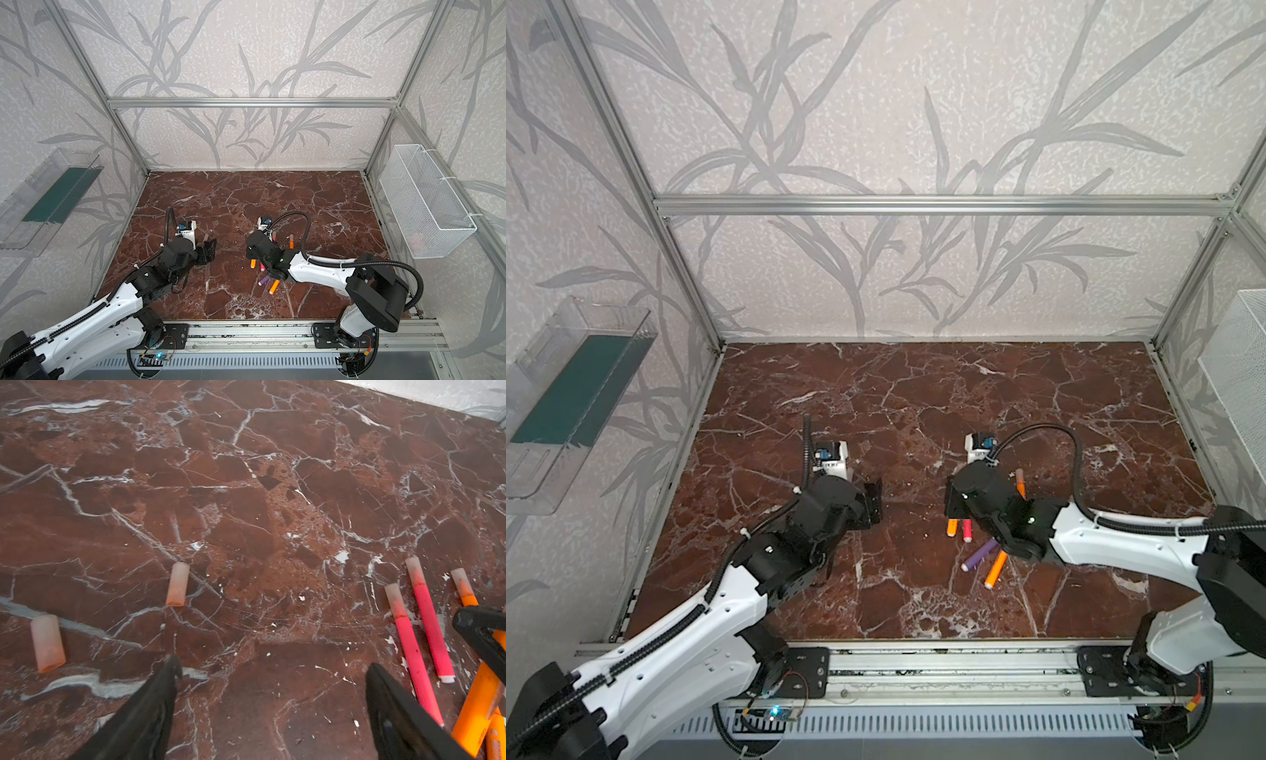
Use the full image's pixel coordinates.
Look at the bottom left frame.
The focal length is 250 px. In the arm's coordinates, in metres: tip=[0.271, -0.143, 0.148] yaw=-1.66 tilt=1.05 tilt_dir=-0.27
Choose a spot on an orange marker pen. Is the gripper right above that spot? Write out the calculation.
Orange marker pen: at (481, 692)
Going straight down, the gripper lands at: (220, 693)
Gap right in the picture ≈ 0.163 m
Gap up in the picture ≈ -0.003 m
Picture right, in the arm's axes = (cos(yaw), sin(yaw)) = (cos(-1.66), sin(-1.66)) = (-0.089, -0.996)
Picture up, in the arm's axes = (-sin(yaw), cos(yaw)) = (0.996, -0.089)
Move = gap right · picture right + gap up · picture up = 0.163 · (-0.089, -0.996) + (-0.003) · (0.996, -0.089) = (-0.017, -0.162) m
Goal = tip + move = (0.271, -0.143) + (-0.017, -0.162) = (0.254, -0.305) m
Distance to move = √((-0.017)² + (-0.162)²) = 0.163 m
Lined up (within 0.02 m)? 0.163 ≥ 0.02, so no
